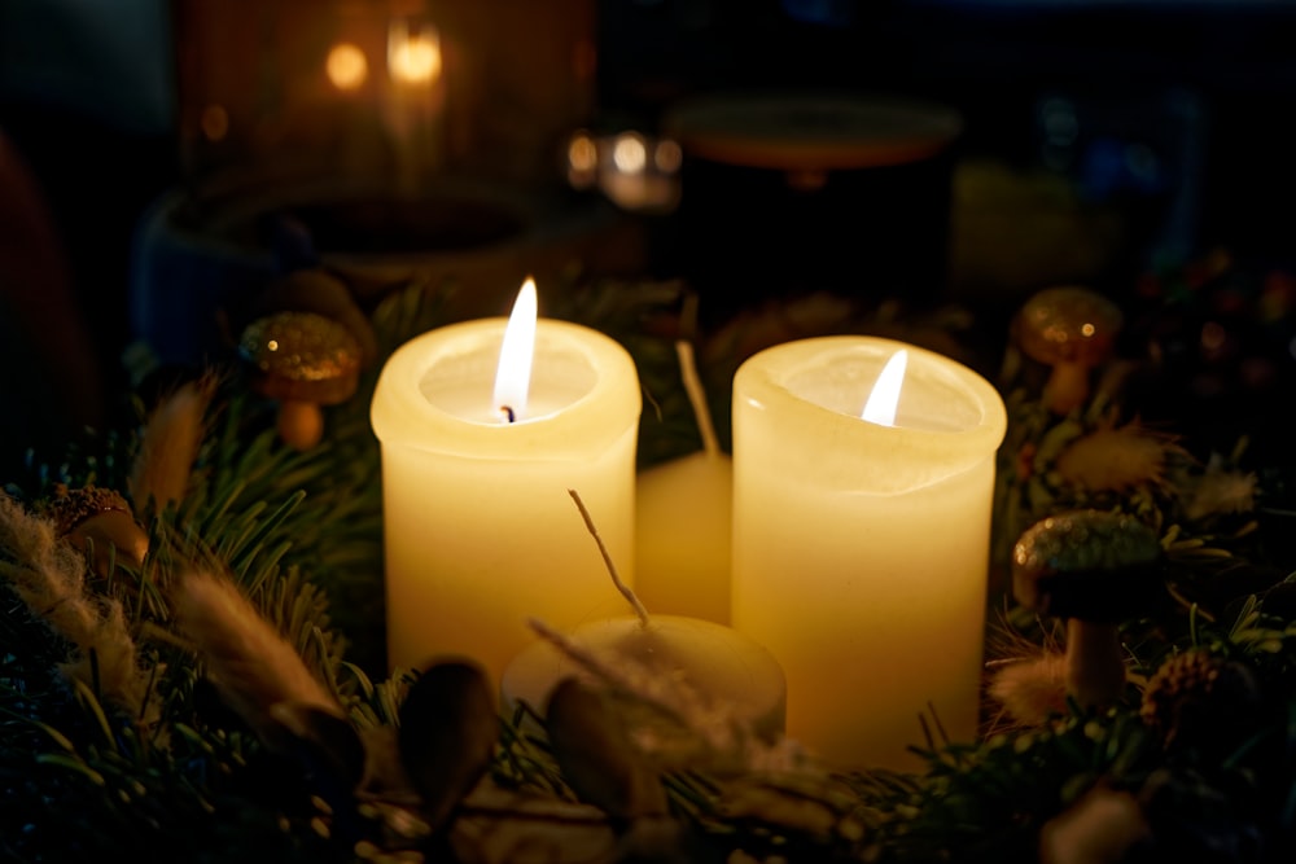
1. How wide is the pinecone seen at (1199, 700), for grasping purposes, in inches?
around 1.0 in
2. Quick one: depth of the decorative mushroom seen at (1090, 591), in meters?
around 0.461 m
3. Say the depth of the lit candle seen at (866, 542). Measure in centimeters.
around 52.8 cm
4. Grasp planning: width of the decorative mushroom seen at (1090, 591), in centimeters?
around 3.0 cm
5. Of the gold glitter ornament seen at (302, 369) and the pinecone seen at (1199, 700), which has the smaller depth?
the pinecone
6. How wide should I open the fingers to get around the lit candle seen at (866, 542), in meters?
around 0.060 m
